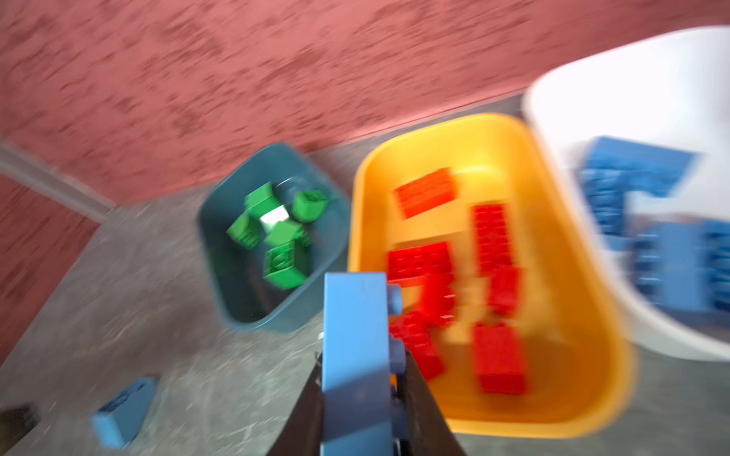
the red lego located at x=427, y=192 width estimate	3.6 cm
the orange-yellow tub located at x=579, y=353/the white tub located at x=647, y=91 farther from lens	The white tub
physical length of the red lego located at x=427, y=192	6.3 cm
